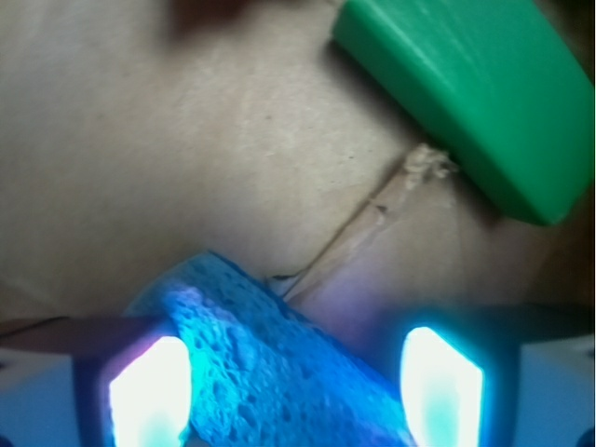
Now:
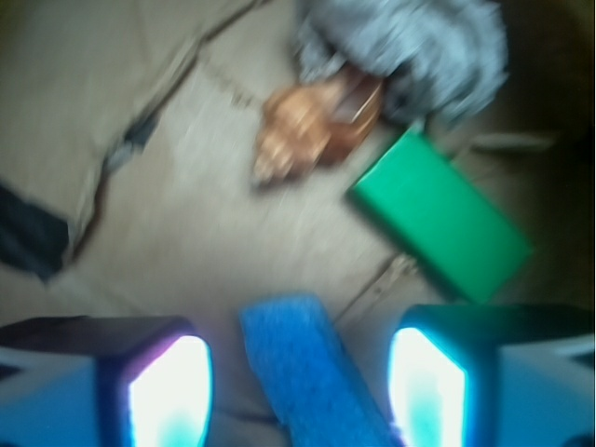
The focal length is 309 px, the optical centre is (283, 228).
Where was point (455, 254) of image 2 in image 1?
[522, 137]
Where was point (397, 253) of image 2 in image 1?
[413, 147]
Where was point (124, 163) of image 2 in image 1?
out of view
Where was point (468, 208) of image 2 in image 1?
[541, 55]
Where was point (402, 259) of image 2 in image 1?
[422, 156]
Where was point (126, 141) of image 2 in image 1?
out of view
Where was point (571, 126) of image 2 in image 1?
out of view
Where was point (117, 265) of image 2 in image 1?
out of view
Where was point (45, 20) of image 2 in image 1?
out of view
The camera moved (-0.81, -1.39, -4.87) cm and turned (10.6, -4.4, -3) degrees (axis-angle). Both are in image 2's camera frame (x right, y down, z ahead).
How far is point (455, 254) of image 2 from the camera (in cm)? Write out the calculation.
In image 1: (522, 137)
Lens distortion: too large to triangulate
Estimated depth: about 10.3 cm
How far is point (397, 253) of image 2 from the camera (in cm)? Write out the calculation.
In image 1: (413, 147)
Lens distortion: small
With the camera's turn undone = (413, 147) rotated by (-10.6, 4.4, 3) degrees = (440, 212)
Shift in x = 440 - 397 = 43 px
Pixels from centre = 440 - 283 = 157 px
Depth = (focal length * move right - pixels from centre * move ahead) / shift = (309 * (-0.81) - 157 * (-4.87)) / 43 = (-250.29 - (-764.59)) / 43 = 514.3 / 43 = 12.0 cm
